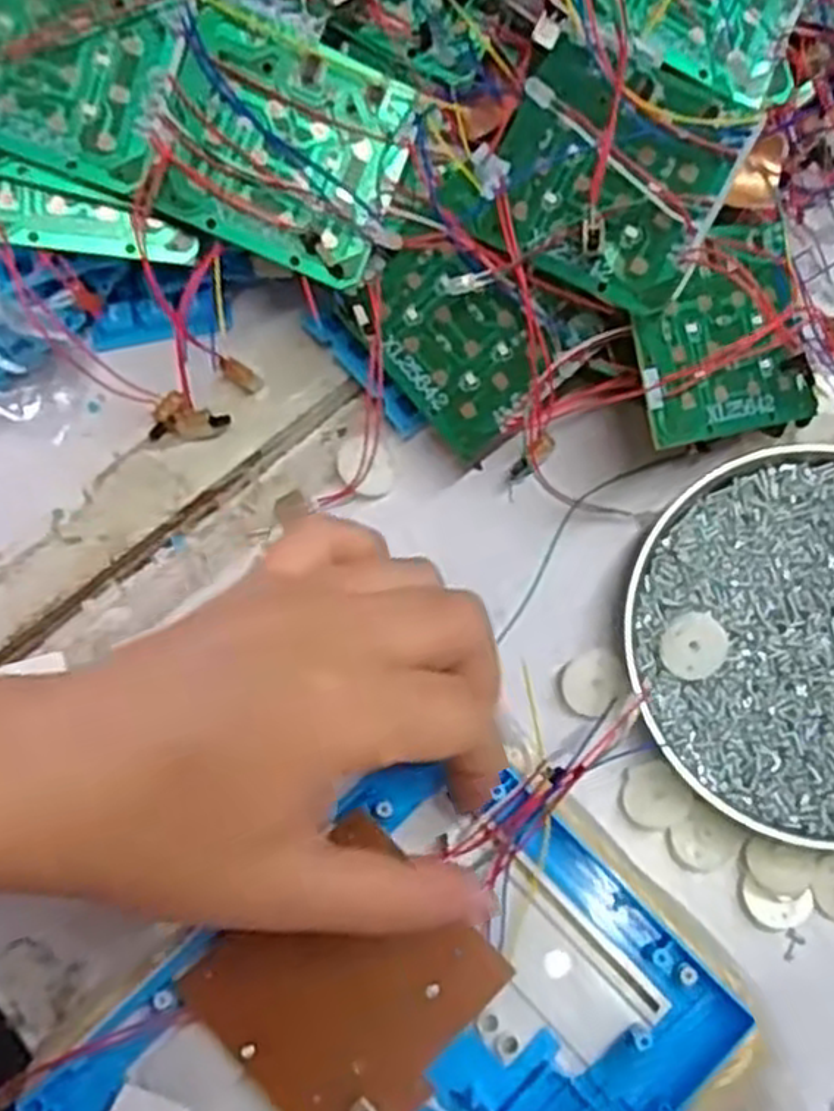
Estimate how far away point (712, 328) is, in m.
0.325
